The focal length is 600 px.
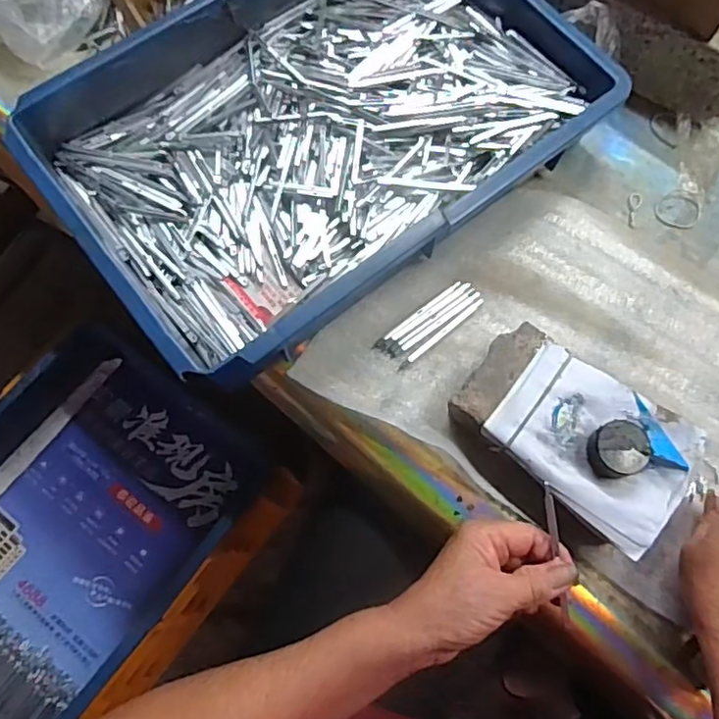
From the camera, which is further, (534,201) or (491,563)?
(534,201)

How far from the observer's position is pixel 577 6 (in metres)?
0.521

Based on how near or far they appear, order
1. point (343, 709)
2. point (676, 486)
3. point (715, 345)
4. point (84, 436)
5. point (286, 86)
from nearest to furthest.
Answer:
point (343, 709)
point (676, 486)
point (715, 345)
point (286, 86)
point (84, 436)

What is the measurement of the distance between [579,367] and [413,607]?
21.2 centimetres

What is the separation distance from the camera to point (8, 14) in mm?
553

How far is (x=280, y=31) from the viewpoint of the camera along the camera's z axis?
546 mm

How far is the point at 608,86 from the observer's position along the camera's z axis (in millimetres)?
491

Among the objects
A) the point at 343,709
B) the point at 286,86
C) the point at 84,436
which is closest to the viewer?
the point at 343,709

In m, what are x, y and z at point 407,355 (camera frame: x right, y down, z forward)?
(0.039, -0.003, 0.486)

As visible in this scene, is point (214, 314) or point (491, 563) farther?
point (214, 314)

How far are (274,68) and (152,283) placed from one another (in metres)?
0.219

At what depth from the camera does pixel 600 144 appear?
552 mm

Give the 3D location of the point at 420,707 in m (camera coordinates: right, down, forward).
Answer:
(0.091, 0.514, 0.888)

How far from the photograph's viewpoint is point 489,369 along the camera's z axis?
1.464 ft

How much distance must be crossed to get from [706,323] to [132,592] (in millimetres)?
637

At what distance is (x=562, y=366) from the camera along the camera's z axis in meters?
0.442

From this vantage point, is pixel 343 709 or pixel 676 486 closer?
pixel 343 709

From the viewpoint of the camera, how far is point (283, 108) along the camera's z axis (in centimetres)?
52.3

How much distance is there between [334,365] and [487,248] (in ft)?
0.532

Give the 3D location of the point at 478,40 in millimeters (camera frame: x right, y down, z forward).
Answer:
(107, -286, 537)

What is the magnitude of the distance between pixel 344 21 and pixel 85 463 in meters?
0.551

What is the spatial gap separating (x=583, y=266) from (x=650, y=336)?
79mm

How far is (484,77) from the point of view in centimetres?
52.0
